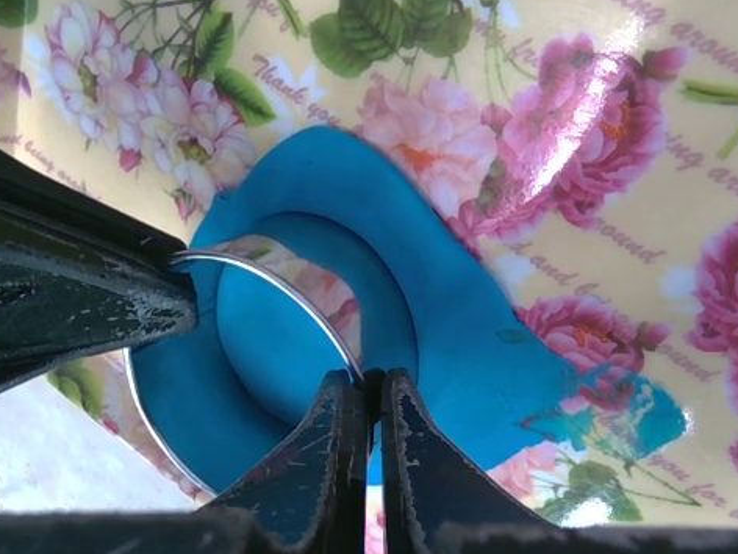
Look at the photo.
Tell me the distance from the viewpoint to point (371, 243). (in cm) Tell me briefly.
The distance between the lens and point (371, 243) is 15.6 cm.
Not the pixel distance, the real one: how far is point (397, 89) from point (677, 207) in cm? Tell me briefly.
Point (677, 207) lies at a distance from point (397, 89) of about 6.0 cm.
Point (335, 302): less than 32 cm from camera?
Yep
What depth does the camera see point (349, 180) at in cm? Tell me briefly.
The estimated depth of point (349, 180) from the camera is 15.4 cm.
